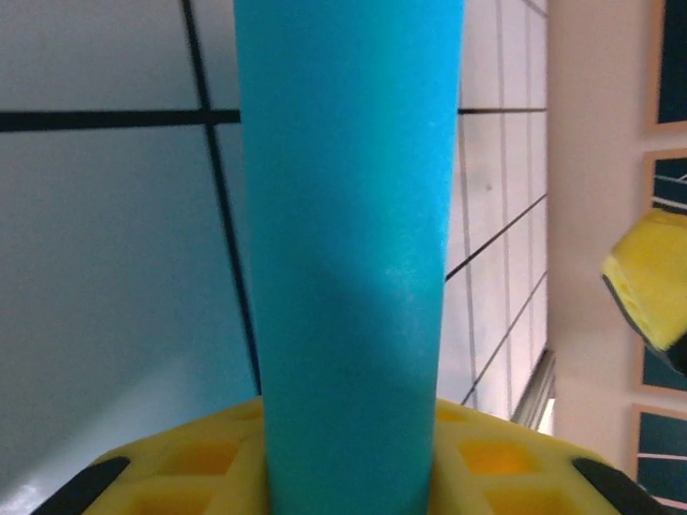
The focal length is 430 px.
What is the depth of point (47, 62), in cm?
8.6
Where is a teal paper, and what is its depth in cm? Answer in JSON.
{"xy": [349, 83], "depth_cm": 4.5}
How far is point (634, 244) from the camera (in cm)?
16.3
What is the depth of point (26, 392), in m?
0.086
